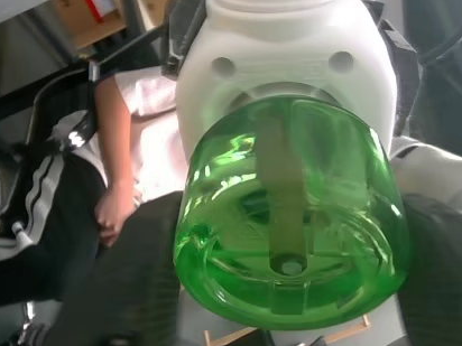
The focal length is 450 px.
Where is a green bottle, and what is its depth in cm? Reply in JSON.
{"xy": [294, 236], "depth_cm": 7.9}
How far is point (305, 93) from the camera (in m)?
0.10
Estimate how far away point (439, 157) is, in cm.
28.6
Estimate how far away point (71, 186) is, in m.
0.93
